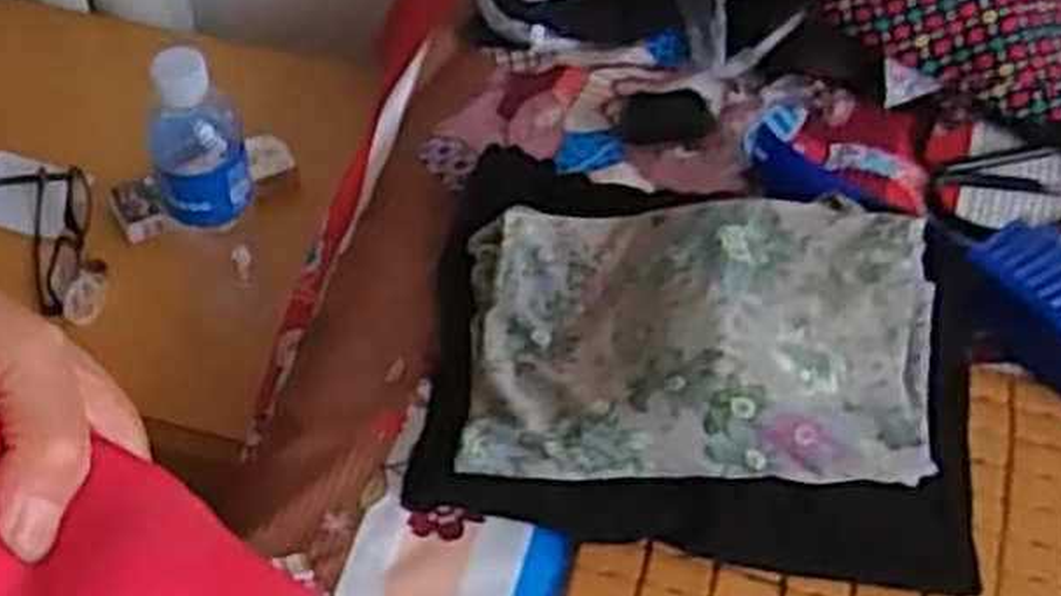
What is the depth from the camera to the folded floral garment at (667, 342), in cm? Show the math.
Edges: (470, 339), (931, 345)
Actual size across the view ≈ 24.7 cm
Size in the image = √((931 − 470)² + (345 − 339)²) = 461 px
Focal length ≈ 1270 px
Depth = focal length × actual size / size in the image = 1270 × 24.7 / 461 = 68.0 cm
